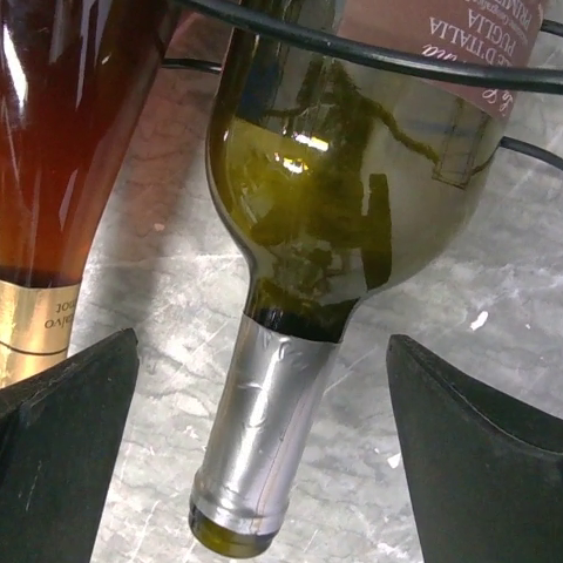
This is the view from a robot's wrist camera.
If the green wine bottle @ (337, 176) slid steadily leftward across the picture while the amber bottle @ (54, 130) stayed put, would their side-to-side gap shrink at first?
yes
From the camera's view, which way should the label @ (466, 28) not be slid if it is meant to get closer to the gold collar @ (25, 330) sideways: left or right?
right
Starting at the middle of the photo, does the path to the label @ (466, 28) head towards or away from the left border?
away from
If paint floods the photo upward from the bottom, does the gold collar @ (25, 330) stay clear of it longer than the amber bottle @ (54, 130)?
no
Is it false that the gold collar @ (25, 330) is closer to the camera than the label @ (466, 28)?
yes
